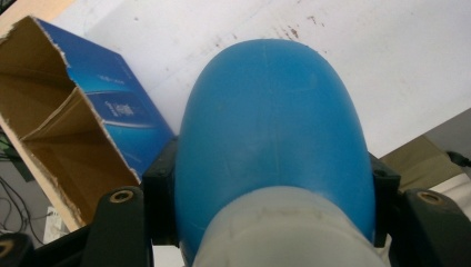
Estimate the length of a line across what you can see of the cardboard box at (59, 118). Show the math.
Actual size ≈ 18.8 cm
Edges: (17, 146), (130, 71)
Size in the image = √((130 − 17)² + (146 − 71)²) = 136 px
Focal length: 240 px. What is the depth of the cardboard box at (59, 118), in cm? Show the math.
Distance = focal length × actual size ÷ size in the image = 240 × 18.8 ÷ 136 = 33.2 cm
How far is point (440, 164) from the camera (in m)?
0.45
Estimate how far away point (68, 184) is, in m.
0.29
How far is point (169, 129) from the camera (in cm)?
41.7
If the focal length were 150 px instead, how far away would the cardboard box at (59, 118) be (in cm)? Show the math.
Distance = focal length × actual size ÷ size in the image = 150 × 18.8 ÷ 136 = 20.7 cm
